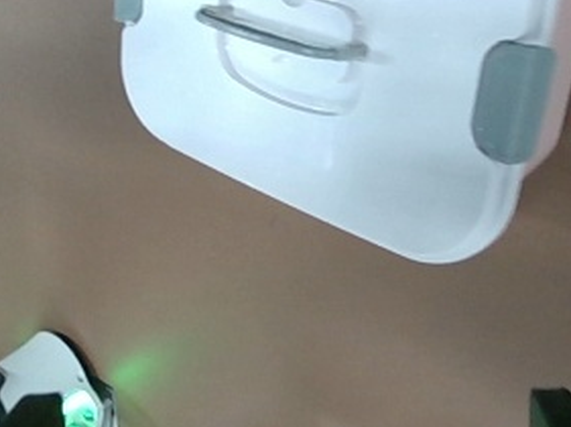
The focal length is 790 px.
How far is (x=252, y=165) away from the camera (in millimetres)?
554

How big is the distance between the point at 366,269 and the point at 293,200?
19.9 centimetres

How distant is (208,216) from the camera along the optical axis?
2.760 feet

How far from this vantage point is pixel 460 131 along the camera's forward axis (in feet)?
1.422

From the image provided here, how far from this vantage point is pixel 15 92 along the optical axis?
3.354ft

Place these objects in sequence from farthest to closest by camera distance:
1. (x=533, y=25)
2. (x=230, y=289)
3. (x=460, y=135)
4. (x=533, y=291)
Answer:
1. (x=230, y=289)
2. (x=533, y=291)
3. (x=460, y=135)
4. (x=533, y=25)

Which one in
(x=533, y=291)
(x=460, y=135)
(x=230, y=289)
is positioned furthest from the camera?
(x=230, y=289)

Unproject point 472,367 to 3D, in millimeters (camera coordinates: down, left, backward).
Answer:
(128, -159, -672)

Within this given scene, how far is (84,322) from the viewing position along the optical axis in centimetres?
107.2

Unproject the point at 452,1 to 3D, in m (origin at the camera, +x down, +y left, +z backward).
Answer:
(-0.115, -0.090, -0.411)

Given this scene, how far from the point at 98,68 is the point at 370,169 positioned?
50.2cm

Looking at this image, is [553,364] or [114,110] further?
[114,110]

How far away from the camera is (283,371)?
83.4 centimetres

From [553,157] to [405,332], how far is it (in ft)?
0.736

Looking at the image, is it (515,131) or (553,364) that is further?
(553,364)

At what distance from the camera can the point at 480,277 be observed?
63.7 cm

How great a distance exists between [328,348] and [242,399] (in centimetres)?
16.0

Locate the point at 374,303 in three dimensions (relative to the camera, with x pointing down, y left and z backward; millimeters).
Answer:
(80, -82, -722)

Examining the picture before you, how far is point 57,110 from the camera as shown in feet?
3.186

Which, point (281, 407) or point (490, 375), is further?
point (281, 407)

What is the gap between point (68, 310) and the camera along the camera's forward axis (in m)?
1.091

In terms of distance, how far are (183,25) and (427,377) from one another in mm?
374

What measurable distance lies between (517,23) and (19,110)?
78.6cm
